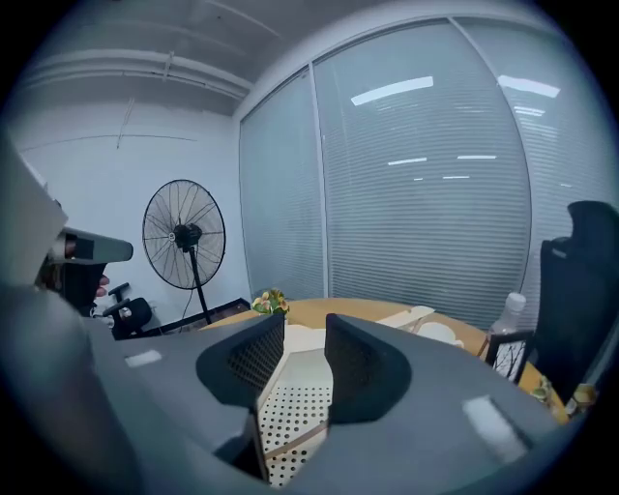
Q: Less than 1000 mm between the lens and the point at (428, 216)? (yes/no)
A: yes
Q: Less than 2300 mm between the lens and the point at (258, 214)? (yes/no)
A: yes
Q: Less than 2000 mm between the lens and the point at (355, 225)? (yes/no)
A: yes
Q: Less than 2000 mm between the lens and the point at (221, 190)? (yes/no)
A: yes
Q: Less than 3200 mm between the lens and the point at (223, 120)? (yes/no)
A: yes
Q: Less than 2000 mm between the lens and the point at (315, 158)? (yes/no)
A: yes
